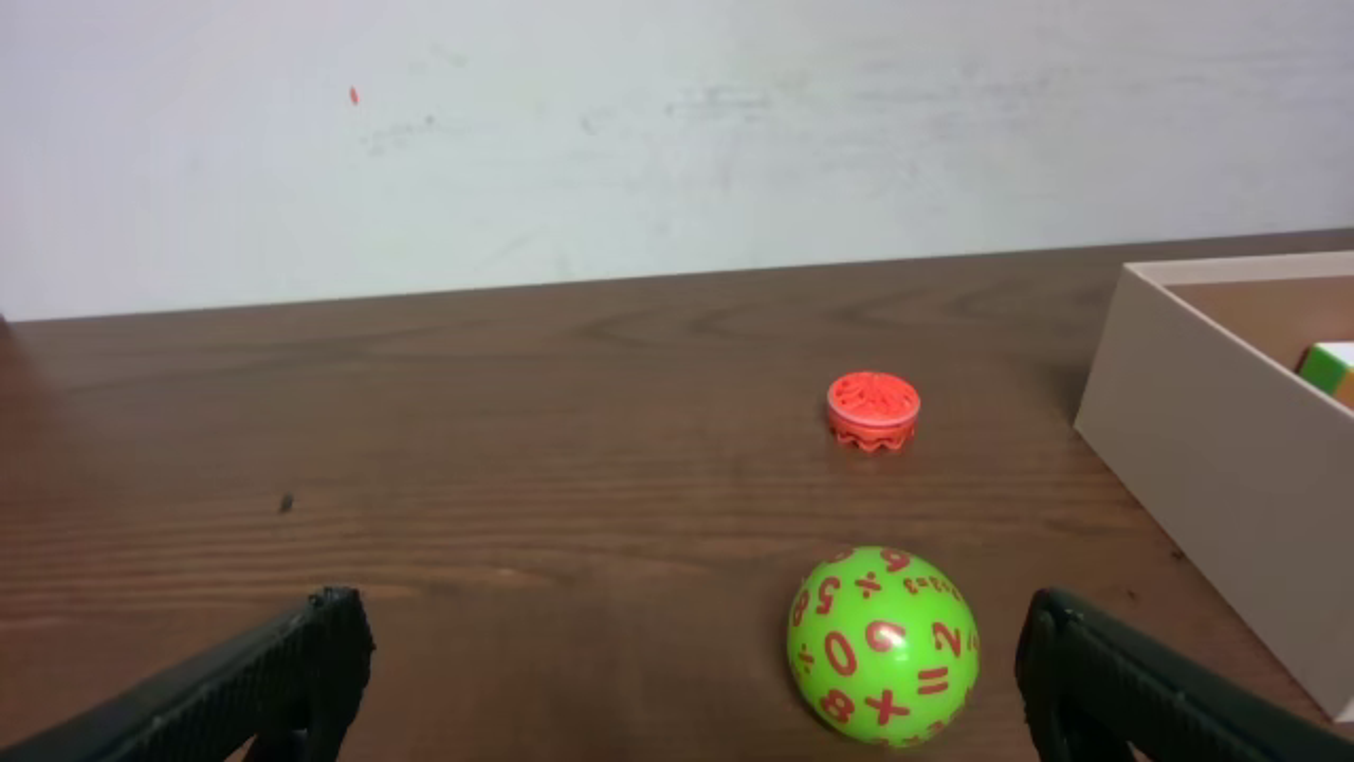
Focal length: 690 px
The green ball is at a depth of 0.21 m.
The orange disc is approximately 0.05 m in width.
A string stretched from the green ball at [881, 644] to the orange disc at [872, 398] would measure 0.20 m.
